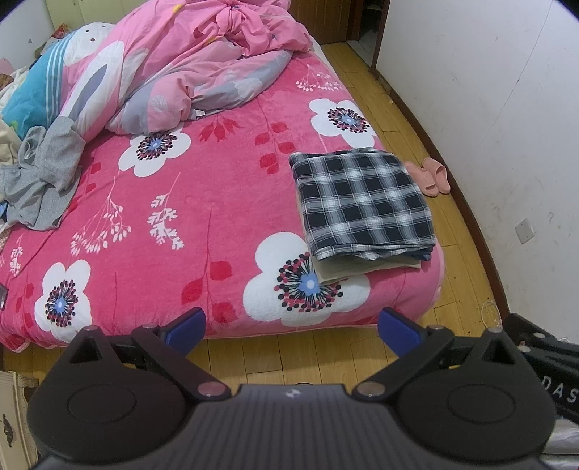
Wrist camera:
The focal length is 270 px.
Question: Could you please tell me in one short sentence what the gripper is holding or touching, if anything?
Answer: The gripper does not appear to be holding or touching anything.

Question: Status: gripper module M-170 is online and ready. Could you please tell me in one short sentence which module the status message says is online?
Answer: The module reported online is M-170.

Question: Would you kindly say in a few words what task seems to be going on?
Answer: Folding or tidying clothes

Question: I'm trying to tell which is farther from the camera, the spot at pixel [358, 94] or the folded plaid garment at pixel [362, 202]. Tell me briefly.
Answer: That's the spot at pixel [358, 94].

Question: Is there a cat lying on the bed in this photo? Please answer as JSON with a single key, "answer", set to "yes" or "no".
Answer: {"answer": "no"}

